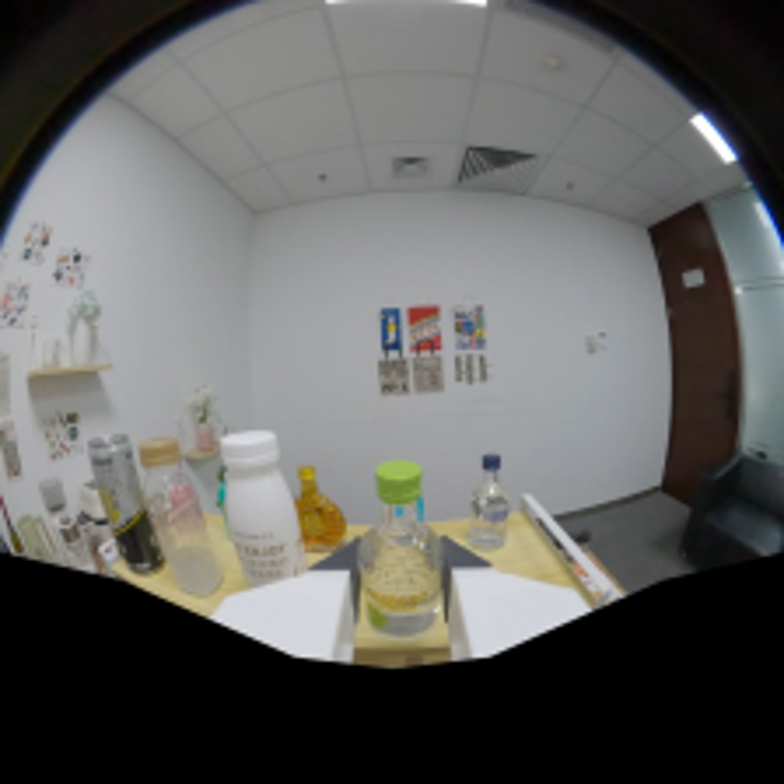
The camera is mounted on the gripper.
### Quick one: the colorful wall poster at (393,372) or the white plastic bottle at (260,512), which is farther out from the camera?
the colorful wall poster

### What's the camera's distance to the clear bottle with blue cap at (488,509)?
0.27 meters

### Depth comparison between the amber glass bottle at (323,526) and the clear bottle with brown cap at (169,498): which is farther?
the amber glass bottle

